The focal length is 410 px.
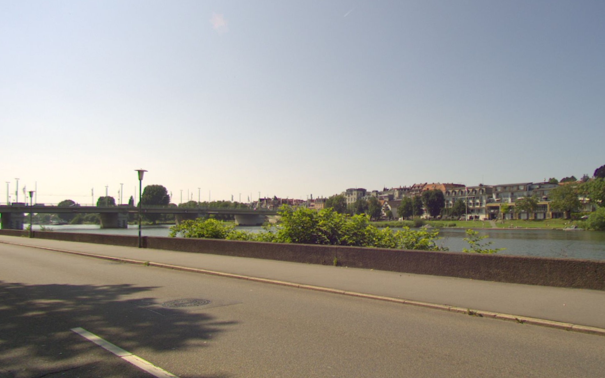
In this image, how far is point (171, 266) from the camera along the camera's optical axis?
13.5 m

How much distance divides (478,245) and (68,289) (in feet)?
32.9

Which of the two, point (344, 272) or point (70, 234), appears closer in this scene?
point (344, 272)

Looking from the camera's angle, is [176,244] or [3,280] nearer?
[3,280]

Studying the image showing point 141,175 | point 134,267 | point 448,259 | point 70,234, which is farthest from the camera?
point 70,234

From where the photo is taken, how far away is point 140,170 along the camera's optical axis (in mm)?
21930

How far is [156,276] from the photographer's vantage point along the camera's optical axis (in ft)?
38.6

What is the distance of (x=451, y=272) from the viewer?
9.58 m

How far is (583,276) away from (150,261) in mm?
13568

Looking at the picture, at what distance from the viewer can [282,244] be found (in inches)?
559

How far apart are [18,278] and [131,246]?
11.3 meters

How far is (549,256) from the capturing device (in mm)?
8334

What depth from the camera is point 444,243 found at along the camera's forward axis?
10947 millimetres

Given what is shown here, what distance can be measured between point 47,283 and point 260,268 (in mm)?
5305

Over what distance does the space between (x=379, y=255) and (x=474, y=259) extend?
8.73ft

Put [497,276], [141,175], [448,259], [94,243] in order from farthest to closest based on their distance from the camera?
[94,243], [141,175], [448,259], [497,276]

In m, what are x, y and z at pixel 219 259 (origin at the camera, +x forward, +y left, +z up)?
(15.80, 3.14, -2.61)

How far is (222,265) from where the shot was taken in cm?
1356

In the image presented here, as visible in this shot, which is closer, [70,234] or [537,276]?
[537,276]

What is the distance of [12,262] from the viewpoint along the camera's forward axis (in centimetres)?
1621

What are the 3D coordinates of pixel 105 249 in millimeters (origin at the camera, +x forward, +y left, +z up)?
(22210, 10300, -3137)

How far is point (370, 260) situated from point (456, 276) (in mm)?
2519

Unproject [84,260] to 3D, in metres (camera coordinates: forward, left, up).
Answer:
(17.68, 9.06, -2.93)
